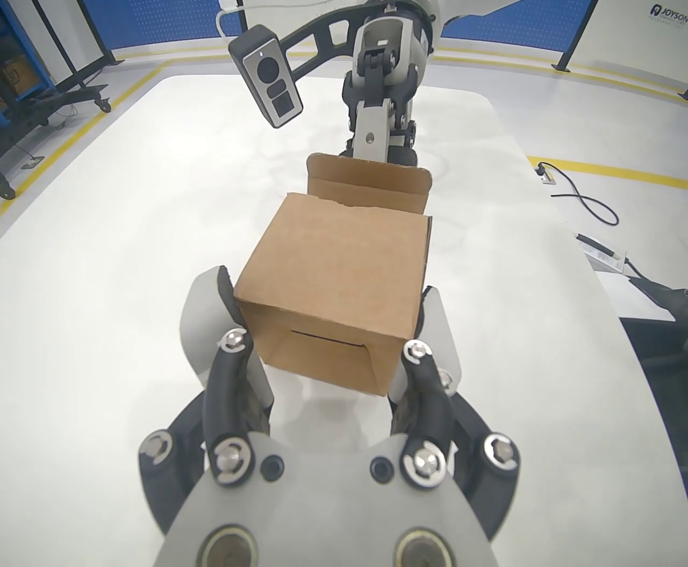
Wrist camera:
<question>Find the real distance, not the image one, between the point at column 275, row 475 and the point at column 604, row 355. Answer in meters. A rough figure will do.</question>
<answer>Approx. 0.26m</answer>
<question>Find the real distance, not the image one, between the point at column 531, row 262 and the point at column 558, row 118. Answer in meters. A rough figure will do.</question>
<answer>Approx. 2.24m</answer>
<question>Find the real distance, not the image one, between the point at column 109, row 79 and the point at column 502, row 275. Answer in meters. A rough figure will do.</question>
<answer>Approx. 3.53m</answer>
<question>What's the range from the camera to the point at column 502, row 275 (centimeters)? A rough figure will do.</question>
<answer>Approx. 23cm</answer>
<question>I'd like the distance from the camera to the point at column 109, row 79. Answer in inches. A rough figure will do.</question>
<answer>Approx. 86in</answer>
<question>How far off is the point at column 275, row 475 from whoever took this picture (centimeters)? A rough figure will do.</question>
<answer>Approx. 6cm</answer>
